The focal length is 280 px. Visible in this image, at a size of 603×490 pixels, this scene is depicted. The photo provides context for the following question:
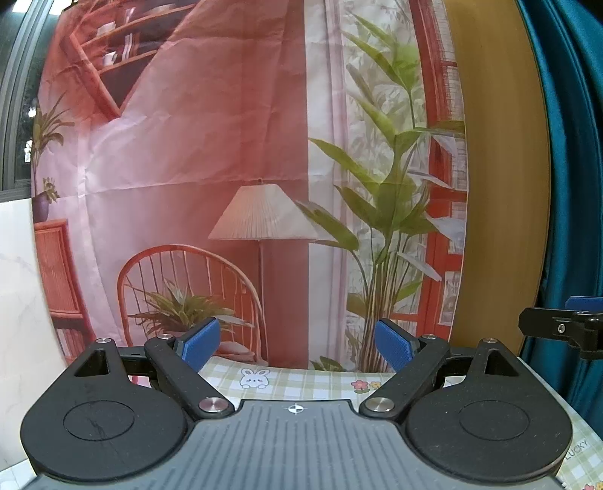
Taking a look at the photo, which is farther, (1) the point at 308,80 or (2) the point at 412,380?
(1) the point at 308,80

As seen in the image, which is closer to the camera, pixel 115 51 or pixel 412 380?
pixel 412 380

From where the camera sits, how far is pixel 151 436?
1.73 inches

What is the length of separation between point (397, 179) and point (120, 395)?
57.9 centimetres

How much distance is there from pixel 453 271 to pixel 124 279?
80.2 cm

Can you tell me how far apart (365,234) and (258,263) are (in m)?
0.236

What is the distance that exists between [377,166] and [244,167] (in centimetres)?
27.0

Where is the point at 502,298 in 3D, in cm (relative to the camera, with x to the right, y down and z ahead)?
(54.8, 11.6, 57.1)

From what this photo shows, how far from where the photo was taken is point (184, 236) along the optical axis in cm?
58.5

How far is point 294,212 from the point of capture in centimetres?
56.7

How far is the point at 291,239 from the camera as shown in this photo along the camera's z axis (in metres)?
0.586

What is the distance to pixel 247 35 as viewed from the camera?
1.500 feet

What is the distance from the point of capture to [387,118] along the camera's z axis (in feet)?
1.658

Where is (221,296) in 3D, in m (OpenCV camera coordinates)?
(-0.164, 0.100, 0.641)

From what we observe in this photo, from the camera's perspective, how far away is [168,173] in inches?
21.23

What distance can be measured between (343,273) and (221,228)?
0.280 m

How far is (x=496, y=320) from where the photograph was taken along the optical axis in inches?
23.04

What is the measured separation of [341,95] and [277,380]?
2.096 ft

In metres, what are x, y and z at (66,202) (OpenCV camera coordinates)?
(-0.588, -0.134, 0.551)

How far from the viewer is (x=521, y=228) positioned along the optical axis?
20.68 inches

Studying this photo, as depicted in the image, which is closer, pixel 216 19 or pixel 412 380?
pixel 412 380
